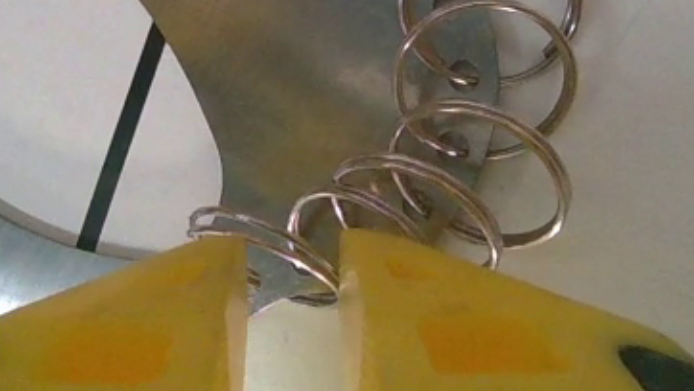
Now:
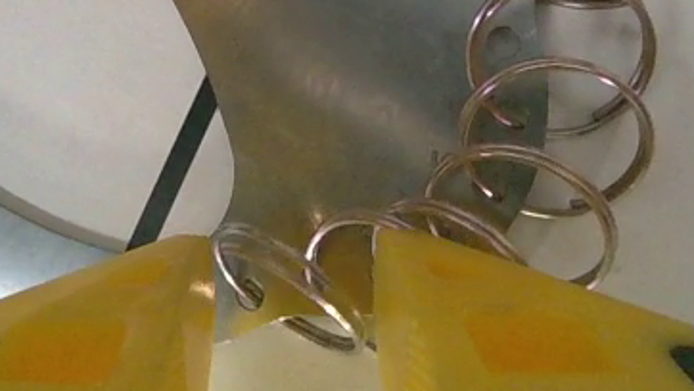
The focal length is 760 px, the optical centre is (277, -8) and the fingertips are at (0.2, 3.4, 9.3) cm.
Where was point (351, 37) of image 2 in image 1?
[311, 23]
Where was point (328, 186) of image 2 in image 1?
[305, 165]
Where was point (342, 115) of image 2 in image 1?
[311, 98]
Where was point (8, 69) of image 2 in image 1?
[19, 105]
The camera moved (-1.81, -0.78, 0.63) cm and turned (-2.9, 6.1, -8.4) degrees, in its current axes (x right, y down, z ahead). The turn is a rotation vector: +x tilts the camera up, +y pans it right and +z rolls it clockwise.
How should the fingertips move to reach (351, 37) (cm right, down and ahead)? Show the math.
Match in image 1: (311, 23)
Lens distortion: small
Corrected for the turn = (311, 23) rotated by (2.9, -6.1, 8.4) degrees = (228, -17)
Disparity in x = 228 - 351 = -123 px
Pixels from centre = 228 - 277 = -49 px
Depth = (focal length * move right - pixels from centre * move ahead) / disparity = (760 * (-1.81) - (-49) * 0.63) / (-123) = (-1375.6 - (-30.87)) / (-123) = -1344.73 / (-123) = 10.9 cm
Right of the camera = (x - centre x) * depth / focal length = (351 - 277) * 10.9 / 760 = 1.1 cm
Down from the camera = (y - centre y) * depth / focal length = (37 - (-8)) * 10.9 / 760 = 0.6 cm
Offset = (right, down, depth) - fingertips = (1.1, 0.6, 10.9) - (0.2, 3.4, 9.3) = (0.9, -2.8, 1.6) cm
Would closing now pinch that exact spot? no
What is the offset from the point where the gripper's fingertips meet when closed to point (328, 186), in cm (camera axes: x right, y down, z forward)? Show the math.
Match in image 1: (305, 165)
Lens distortion: small
Corrected for the turn = (305, 165) rotated by (2.9, -6.1, 8.4) degrees = (202, 122)
Disparity in x = 202 - 328 = -126 px
Pixels from centre = 202 - 277 = -75 px
Depth = (focal length * move right - pixels from centre * move ahead) / disparity = (760 * (-1.81) - (-75) * 0.63) / (-126) = (-1375.6 - (-47.25)) / (-126) = -1328.35 / (-126) = 10.5 cm
Right of the camera = (x - centre x) * depth / focal length = (328 - 277) * 10.5 / 760 = 0.7 cm
Down from the camera = (y - centre y) * depth / focal length = (186 - (-8)) * 10.5 / 760 = 2.7 cm
Offset = (right, down, depth) - fingertips = (0.7, 2.7, 10.5) - (0.2, 3.4, 9.3) = (0.5, -0.7, 1.2) cm
Would closing now pinch that exact spot? maybe
